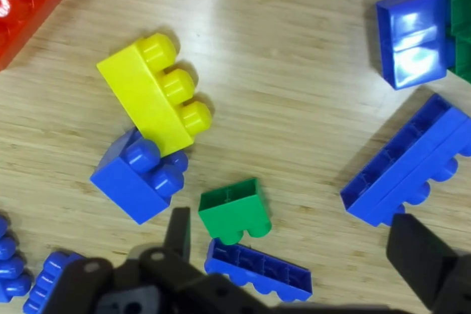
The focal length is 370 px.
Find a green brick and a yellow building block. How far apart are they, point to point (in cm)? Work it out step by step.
Green brick: at (233, 206), depth ≈ 35.2 cm
Yellow building block: at (151, 91), depth ≈ 29.6 cm
Gap in the image plane ≈ 11.8 cm
Depth gap = 35.2 - 29.6 = 5.6 cm
Straight-line distance = √(gap in the image plane² + depth gap²) = √(11.8² + 5.6²) = 13.1 cm
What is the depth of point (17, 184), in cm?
39.9
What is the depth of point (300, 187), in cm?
37.9
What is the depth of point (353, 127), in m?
0.339
